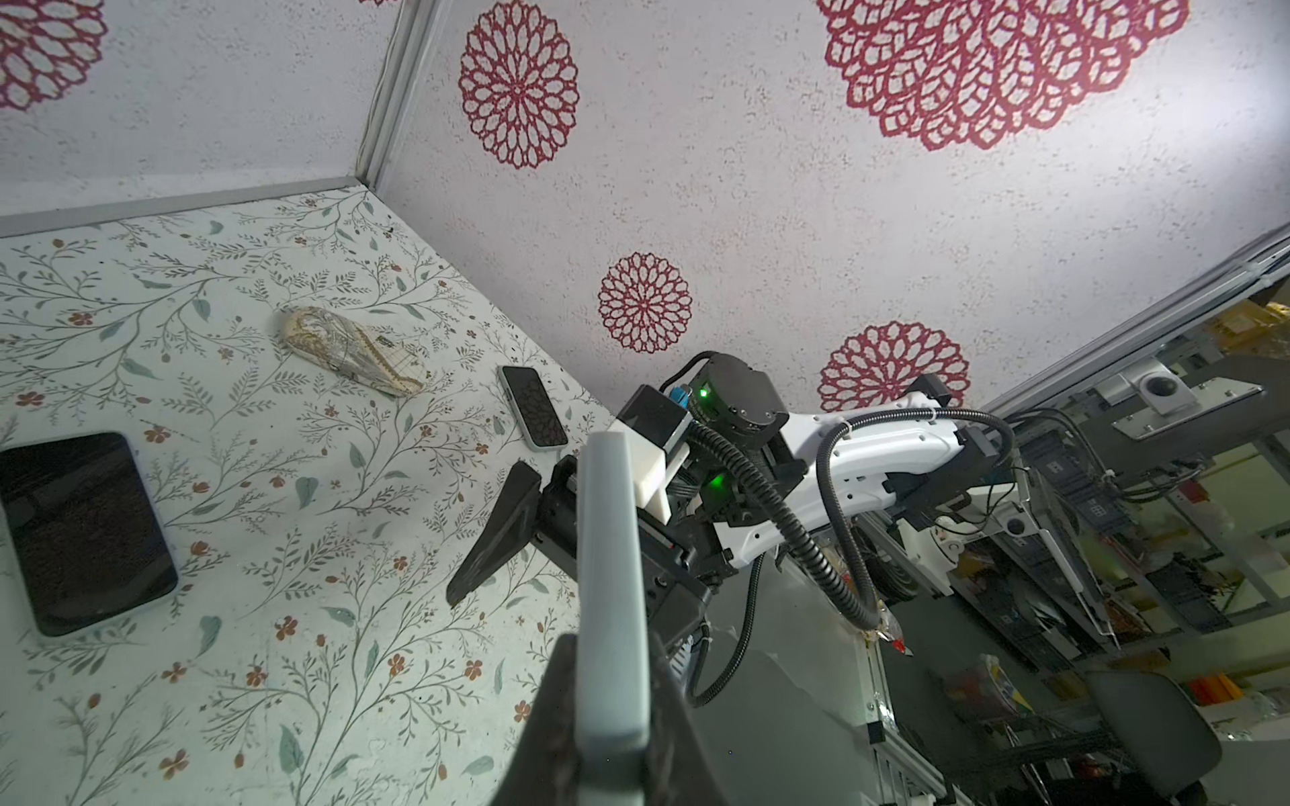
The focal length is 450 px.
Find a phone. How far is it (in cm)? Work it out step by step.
Position in the image: (531, 401)
Edges: (513, 366), (551, 449)
Size in the image = sqrt((551 - 513)^2 + (449 - 366)^2) = 91 px
Real size: about 14.1 cm
Distance from the camera = focal length * real size / size in the image = 450 * 14.1 / 91 = 69.7 cm
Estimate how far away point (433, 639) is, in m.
0.430
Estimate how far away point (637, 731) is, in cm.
6.6
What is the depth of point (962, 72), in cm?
54.5
